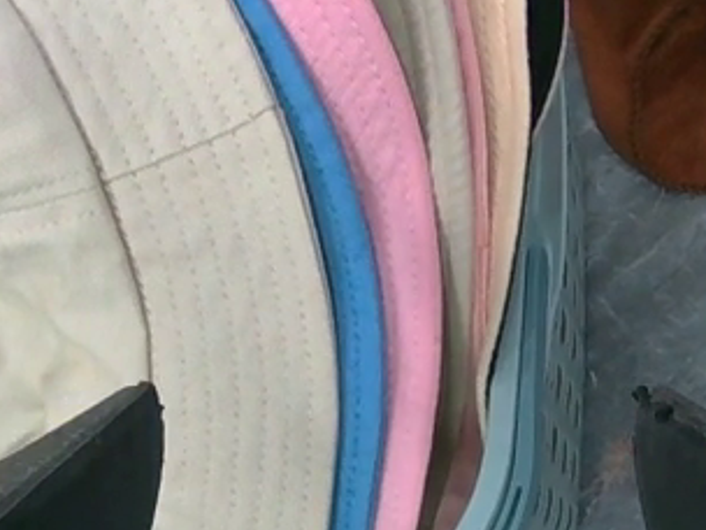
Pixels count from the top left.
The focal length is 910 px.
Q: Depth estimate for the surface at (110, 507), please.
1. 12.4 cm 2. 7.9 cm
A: 1.
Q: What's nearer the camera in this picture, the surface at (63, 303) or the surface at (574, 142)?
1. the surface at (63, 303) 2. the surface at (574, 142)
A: 1.
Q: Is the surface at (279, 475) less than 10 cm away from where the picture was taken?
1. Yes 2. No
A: 2.
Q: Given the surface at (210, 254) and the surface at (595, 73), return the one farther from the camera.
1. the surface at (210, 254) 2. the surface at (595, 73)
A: 2.
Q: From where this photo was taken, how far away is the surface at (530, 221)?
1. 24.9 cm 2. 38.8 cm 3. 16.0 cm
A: 1.
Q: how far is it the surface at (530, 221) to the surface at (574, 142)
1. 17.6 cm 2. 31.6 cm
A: 1.
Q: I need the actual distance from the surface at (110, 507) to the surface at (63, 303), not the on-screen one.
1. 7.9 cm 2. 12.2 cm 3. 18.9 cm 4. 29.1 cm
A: 2.
